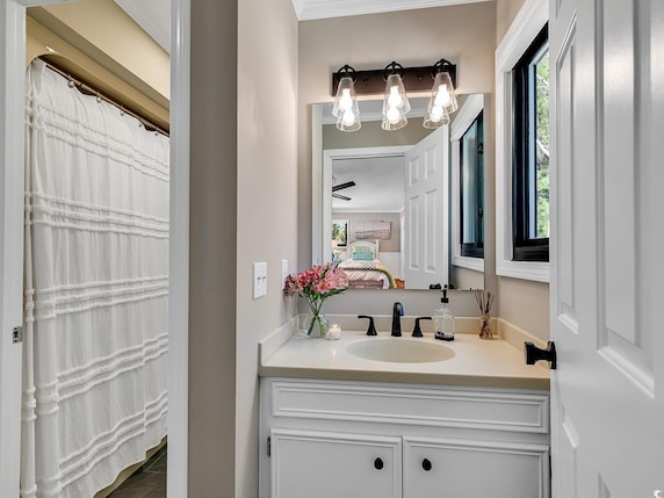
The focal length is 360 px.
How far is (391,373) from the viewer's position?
4.03 ft

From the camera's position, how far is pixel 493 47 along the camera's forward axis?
1.84 meters

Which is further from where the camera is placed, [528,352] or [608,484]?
[528,352]

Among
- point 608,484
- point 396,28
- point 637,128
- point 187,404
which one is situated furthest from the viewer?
point 396,28

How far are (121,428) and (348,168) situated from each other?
6.18 ft

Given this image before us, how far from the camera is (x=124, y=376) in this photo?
1.98m

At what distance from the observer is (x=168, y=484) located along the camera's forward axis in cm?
109

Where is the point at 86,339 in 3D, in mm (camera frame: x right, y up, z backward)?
(-1207, -445, -1728)

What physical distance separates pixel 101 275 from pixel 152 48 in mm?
1331

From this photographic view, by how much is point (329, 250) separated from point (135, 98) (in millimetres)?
1441

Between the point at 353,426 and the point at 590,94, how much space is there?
113cm

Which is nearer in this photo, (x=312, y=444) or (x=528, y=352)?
(x=528, y=352)

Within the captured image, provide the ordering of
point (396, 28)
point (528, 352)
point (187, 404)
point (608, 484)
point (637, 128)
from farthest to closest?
point (396, 28)
point (187, 404)
point (528, 352)
point (608, 484)
point (637, 128)

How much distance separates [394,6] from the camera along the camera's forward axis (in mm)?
1868

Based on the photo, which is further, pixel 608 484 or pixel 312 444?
pixel 312 444

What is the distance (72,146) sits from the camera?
5.45 ft

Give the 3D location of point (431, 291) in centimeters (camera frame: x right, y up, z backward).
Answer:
(51, -22, -190)

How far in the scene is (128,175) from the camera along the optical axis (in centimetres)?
203

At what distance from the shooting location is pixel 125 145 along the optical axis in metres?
2.01

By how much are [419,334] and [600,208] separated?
127cm

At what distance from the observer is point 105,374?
1838 millimetres

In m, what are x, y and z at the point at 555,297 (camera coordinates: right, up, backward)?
(0.54, -0.12, -0.90)

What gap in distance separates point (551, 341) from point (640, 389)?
0.48 meters
